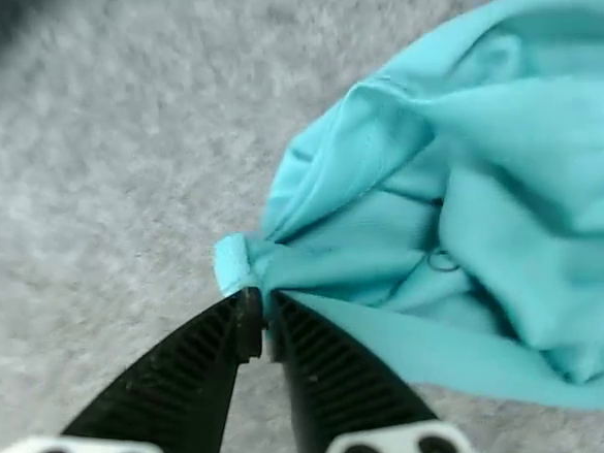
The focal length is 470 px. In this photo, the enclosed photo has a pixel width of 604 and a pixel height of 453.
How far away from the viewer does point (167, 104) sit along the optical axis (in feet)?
0.48

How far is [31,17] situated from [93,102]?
0.03 meters

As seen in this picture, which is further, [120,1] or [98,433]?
[120,1]

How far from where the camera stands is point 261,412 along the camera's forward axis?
0.20 metres

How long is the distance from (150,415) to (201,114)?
96 millimetres

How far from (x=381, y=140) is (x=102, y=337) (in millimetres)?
125

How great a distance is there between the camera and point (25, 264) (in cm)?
16.2

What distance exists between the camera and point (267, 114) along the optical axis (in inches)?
5.98

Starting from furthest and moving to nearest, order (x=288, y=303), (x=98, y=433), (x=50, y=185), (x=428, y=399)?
(x=428, y=399) > (x=50, y=185) > (x=288, y=303) > (x=98, y=433)

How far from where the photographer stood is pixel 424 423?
8.1 centimetres

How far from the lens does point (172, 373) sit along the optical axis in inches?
3.74

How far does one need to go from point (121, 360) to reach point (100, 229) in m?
0.06

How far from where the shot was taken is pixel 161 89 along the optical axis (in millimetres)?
146

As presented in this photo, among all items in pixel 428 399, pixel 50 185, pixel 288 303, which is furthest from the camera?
pixel 428 399

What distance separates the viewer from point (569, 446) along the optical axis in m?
0.23

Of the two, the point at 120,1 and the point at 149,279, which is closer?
the point at 120,1

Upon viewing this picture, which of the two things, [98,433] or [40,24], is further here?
[40,24]

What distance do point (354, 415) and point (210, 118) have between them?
0.10 m

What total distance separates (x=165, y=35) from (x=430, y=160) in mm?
89

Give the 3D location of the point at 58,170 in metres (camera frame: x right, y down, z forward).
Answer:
(-0.080, -0.018, 0.152)

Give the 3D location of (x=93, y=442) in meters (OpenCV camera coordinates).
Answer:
(-0.034, 0.035, 0.075)

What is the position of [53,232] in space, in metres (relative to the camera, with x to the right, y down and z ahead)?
(-0.086, 0.002, 0.159)

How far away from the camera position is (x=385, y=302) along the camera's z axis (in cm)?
15.6
